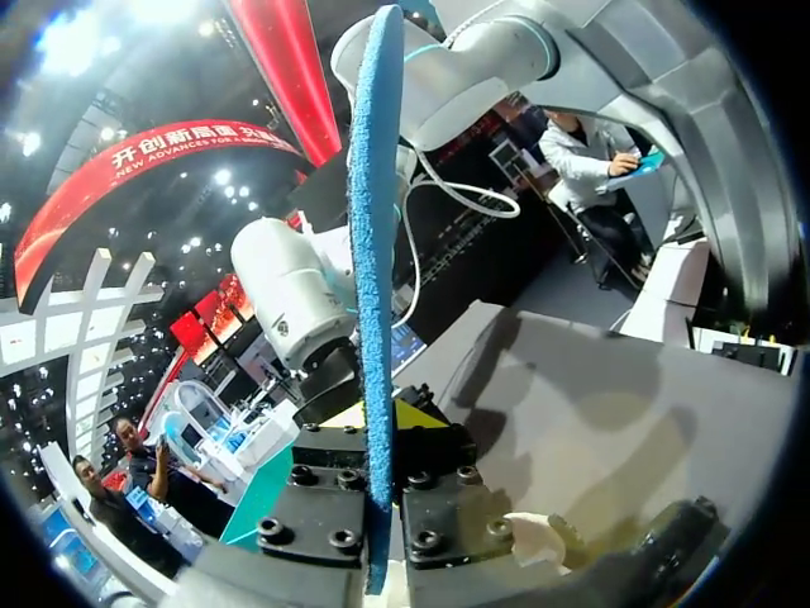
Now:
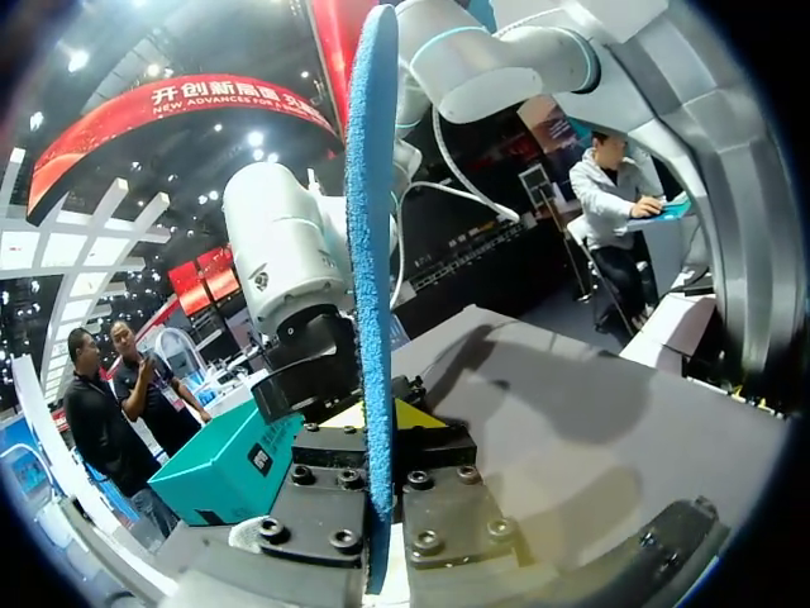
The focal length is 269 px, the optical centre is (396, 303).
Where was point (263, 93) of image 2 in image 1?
[220, 131]
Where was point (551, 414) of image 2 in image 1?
[573, 403]
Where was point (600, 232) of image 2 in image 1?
[582, 195]
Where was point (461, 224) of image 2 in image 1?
[445, 217]
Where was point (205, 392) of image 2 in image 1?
[235, 435]
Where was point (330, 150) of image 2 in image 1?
[300, 171]
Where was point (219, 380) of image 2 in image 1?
[245, 421]
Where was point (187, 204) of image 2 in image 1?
[172, 257]
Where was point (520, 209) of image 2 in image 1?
[498, 187]
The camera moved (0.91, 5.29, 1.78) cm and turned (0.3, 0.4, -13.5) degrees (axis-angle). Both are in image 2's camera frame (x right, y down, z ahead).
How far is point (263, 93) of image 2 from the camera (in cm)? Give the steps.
In image 1: (220, 131)
Lens distortion: too large to triangulate
Depth ≈ 276.6 cm
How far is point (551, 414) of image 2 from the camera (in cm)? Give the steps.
In image 1: (573, 403)
Lens distortion: too large to triangulate
Depth ≈ 27.8 cm
